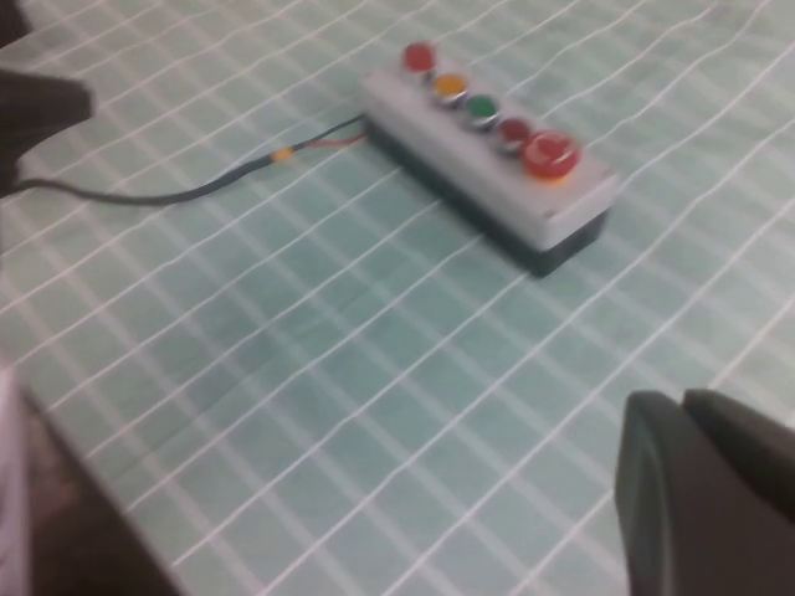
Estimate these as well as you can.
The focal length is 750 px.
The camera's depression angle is 54°.
